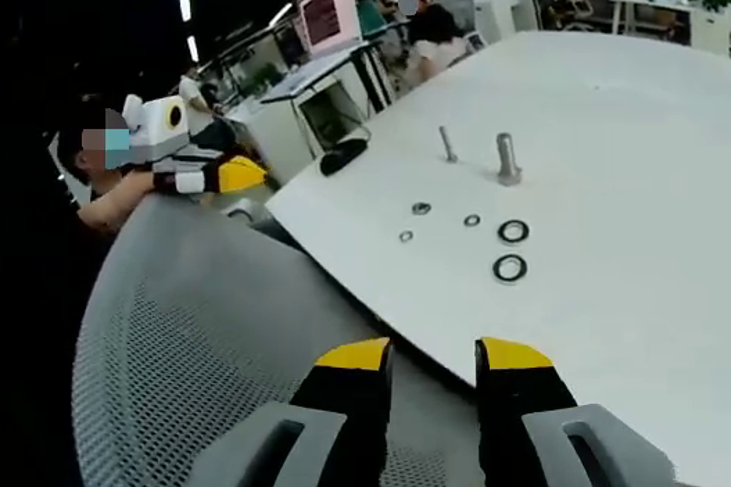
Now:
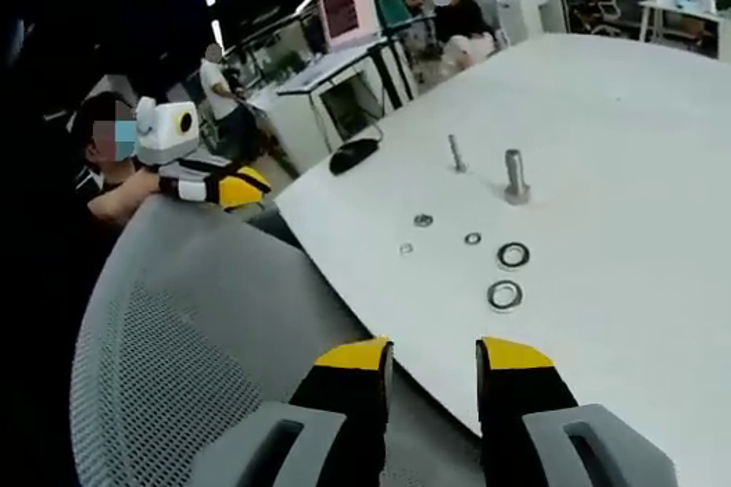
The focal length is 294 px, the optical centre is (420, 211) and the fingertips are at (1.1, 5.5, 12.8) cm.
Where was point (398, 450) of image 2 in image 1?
[405, 431]
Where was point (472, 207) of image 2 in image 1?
[467, 192]
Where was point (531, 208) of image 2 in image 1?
[526, 188]
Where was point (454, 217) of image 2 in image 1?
[450, 203]
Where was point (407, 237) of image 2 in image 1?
[406, 225]
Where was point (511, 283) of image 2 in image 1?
[515, 257]
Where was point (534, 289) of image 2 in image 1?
[537, 260]
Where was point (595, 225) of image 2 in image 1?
[587, 199]
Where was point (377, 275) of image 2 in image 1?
[380, 264]
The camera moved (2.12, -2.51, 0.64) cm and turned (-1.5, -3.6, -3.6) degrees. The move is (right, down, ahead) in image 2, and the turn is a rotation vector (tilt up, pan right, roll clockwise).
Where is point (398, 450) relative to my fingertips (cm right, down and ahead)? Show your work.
In image 1: (405, 431)
Lens distortion: too large to triangulate
Depth by eye: about 18.1 cm
Right of the camera: about -1.8 cm
Down from the camera: about 19.6 cm
From the fingertips = (right, down, depth) - fingertips = (-1.8, 19.6, 18.1) - (1.1, 5.5, 12.8) = (-2.9, 14.1, 5.3) cm
Would closing now pinch that exact spot? no
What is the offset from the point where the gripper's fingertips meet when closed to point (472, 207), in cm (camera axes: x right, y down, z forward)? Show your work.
In image 1: (467, 192)
Lens distortion: small
Corrected for the turn = (467, 192) rotated by (1.5, 3.6, 3.6) degrees = (488, 188)
Shift in y = 188 - 207 = -19 px
Pixels from centre = 188 - 211 = -23 px
Depth = (focal length * move down - pixels from centre * move ahead) / shift = (294 * (-2.51) - (-23) * 0.64) / (-19) = (-737.94 - (-14.72)) / (-19) = -723.22 / (-19) = 38.1 cm
Right of the camera = (x - centre x) * depth / focal length = (472 - 420) * 38.1 / 294 = 6.7 cm
Down from the camera = (y - centre y) * depth / focal length = (207 - 211) * 38.1 / 294 = -0.5 cm
From the fingertips = (right, down, depth) - fingertips = (6.7, -0.5, 38.1) - (1.1, 5.5, 12.8) = (5.6, -6.0, 25.3) cm
Would closing now pinch that exact spot? no
